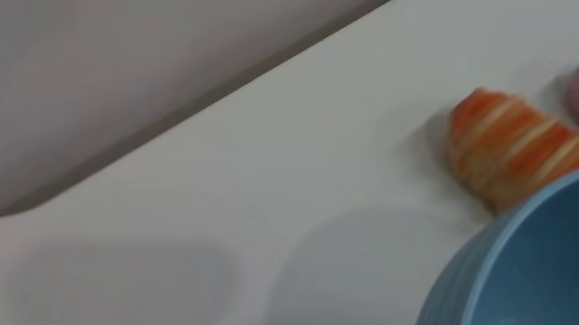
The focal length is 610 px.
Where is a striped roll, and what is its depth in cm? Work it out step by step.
Position in the image: (514, 147)
Edges: (480, 199), (533, 109)
Span in pixels = √((533 − 480)² + (199 − 109)²) = 104 px
Actual span ≈ 5.6 cm
Depth = focal length × actual span / span in pixels = 610 × 5.6 / 104 = 32.8 cm
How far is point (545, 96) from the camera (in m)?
0.382
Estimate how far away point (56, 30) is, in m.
0.277
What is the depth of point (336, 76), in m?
0.378
